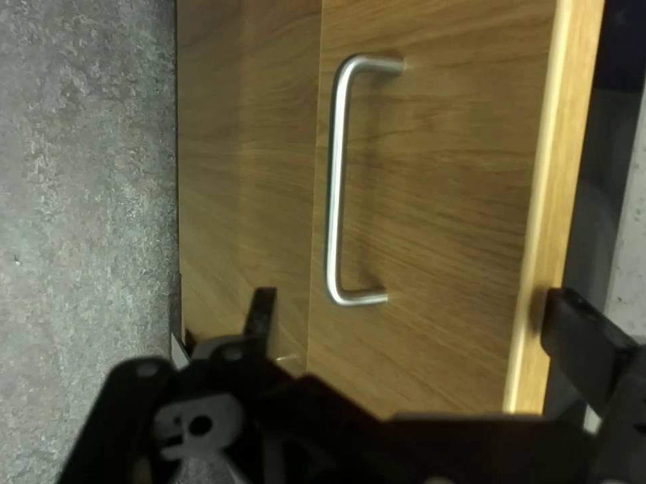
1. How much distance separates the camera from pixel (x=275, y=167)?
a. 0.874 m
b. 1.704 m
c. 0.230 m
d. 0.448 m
d.
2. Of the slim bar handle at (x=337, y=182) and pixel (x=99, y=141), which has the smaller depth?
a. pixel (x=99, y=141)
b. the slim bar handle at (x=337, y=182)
b.
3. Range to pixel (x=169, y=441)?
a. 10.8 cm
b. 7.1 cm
a.
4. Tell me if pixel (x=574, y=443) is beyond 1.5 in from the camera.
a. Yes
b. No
a.
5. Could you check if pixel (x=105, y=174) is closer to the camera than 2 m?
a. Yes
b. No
a.
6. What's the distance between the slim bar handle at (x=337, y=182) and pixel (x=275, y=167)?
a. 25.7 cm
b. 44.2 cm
a.
